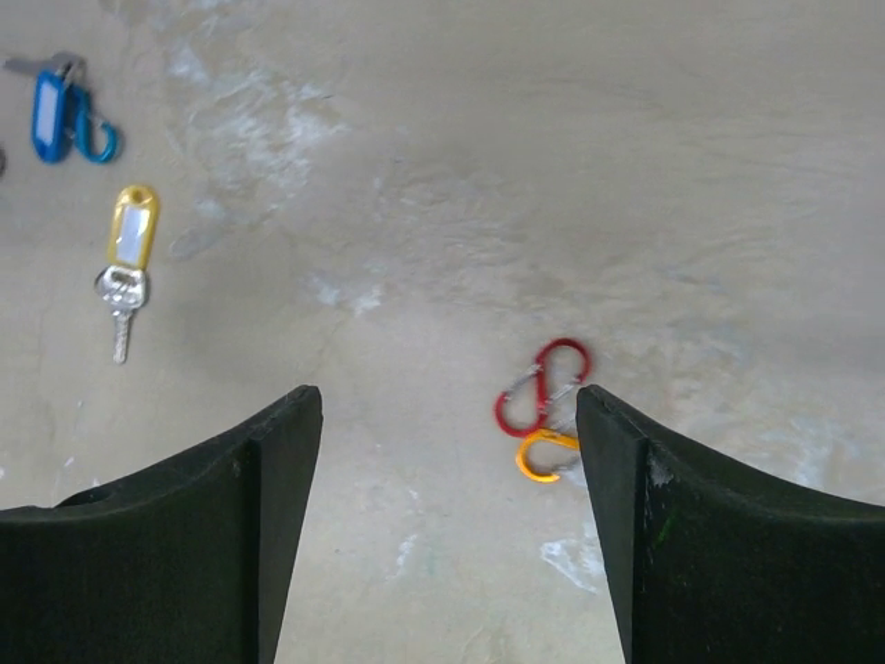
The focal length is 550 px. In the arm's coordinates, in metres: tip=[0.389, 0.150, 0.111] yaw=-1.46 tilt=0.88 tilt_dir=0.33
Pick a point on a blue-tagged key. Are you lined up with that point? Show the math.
Blue-tagged key: at (50, 139)
Spot straight below the gripper: (506, 365)
Error right in the image: about -0.241 m
Error up in the image: about 0.118 m
Image right, in the arm's axes = (cos(yaw), sin(yaw)) = (cos(-1.46), sin(-1.46)) = (0.111, -0.994)
Image up, in the arm's axes = (-sin(yaw), cos(yaw)) = (0.994, 0.111)
Move = error right * image right + error up * image up = -0.241 * (0.111, -0.994) + 0.118 * (0.994, 0.111) = (0.091, 0.253) m
Target = tip + move = (0.389, 0.150) + (0.091, 0.253) = (0.480, 0.403) m
Length of the move = sqrt(0.091^2 + 0.253^2) = 0.269 m
Lined up (within 0.02 m)? 0.269 >= 0.02, so no
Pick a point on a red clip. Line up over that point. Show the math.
Red clip: at (535, 372)
Spot straight below the gripper: (506, 365)
Error right in the image: about 0.013 m
Error up in the image: about -0.002 m
Image right, in the arm's axes = (cos(yaw), sin(yaw)) = (cos(-1.46), sin(-1.46)) = (0.111, -0.994)
Image up, in the arm's axes = (-sin(yaw), cos(yaw)) = (0.994, 0.111)
Move = error right * image right + error up * image up = 0.013 * (0.111, -0.994) + (-0.002) * (0.994, 0.111) = (-0.001, -0.013) m
Target = tip + move = (0.389, 0.150) + (-0.001, -0.013) = (0.388, 0.137) m
Length of the move = sqrt((-0.001)^2 + (-0.013)^2) = 0.013 m
Lined up already (within 0.02 m)? 0.013 < 0.02, so yes
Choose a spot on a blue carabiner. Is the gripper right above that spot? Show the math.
Blue carabiner: at (85, 118)
Spot straight below the gripper: (506, 365)
Error right in the image: about -0.221 m
Error up in the image: about 0.129 m
Image right, in the arm's axes = (cos(yaw), sin(yaw)) = (cos(-1.46), sin(-1.46)) = (0.111, -0.994)
Image up, in the arm's axes = (-sin(yaw), cos(yaw)) = (0.994, 0.111)
Move = error right * image right + error up * image up = -0.221 * (0.111, -0.994) + 0.129 * (0.994, 0.111) = (0.104, 0.234) m
Target = tip + move = (0.389, 0.150) + (0.104, 0.234) = (0.493, 0.384) m
Length of the move = sqrt(0.104^2 + 0.234^2) = 0.256 m
Lined up (within 0.02 m)? 0.256 >= 0.02, so no
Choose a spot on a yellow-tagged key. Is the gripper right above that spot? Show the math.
Yellow-tagged key: at (136, 210)
Spot straight below the gripper: (506, 365)
Error right in the image: about -0.194 m
Error up in the image: about 0.079 m
Image right, in the arm's axes = (cos(yaw), sin(yaw)) = (cos(-1.46), sin(-1.46)) = (0.111, -0.994)
Image up, in the arm's axes = (-sin(yaw), cos(yaw)) = (0.994, 0.111)
Move = error right * image right + error up * image up = -0.194 * (0.111, -0.994) + 0.079 * (0.994, 0.111) = (0.057, 0.202) m
Target = tip + move = (0.389, 0.150) + (0.057, 0.202) = (0.446, 0.352) m
Length of the move = sqrt(0.057^2 + 0.202^2) = 0.210 m
Lined up (within 0.02 m)? 0.210 >= 0.02, so no
